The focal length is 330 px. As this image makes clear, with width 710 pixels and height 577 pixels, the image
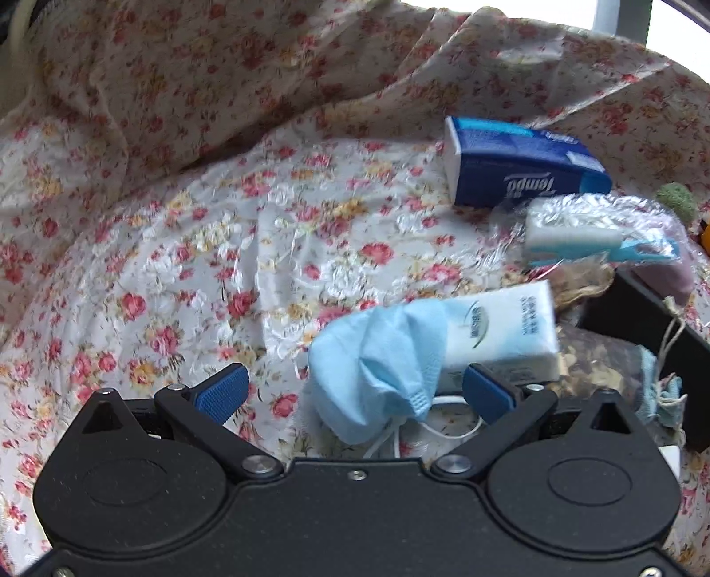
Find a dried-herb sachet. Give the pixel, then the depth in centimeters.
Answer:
(604, 360), 14.8 centimeters

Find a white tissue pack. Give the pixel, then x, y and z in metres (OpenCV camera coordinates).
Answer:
(502, 329), at (0.075, 0.021, 0.160)

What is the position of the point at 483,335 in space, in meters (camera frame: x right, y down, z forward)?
(0.065, 0.024, 0.164)

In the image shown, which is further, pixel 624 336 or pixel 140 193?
pixel 140 193

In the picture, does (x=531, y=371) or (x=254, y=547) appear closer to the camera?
(x=254, y=547)

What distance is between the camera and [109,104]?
31.4 centimetres

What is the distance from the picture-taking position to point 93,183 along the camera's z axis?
344 millimetres

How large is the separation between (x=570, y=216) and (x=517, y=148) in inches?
3.16

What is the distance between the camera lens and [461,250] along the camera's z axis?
0.259 metres

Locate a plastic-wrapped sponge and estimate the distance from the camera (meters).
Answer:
(586, 233), 0.205 meters

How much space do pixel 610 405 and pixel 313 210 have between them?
10.98 inches

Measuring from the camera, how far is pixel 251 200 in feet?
1.044

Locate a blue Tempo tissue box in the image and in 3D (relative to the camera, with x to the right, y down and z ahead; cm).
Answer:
(519, 171), at (14.1, -10.2, 25.1)

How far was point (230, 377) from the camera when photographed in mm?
115

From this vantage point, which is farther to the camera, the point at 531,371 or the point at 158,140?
the point at 158,140

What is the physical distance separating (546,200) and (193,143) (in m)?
0.440

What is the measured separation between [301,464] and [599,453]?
65mm

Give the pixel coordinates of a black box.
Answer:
(652, 342)

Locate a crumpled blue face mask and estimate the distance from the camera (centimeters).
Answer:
(377, 360), 14.4 centimeters

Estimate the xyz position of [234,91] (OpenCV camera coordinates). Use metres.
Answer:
(-0.167, -0.266, 0.367)

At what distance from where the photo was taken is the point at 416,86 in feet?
1.124

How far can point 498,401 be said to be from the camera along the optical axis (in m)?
0.100

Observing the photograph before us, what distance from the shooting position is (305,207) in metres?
0.306
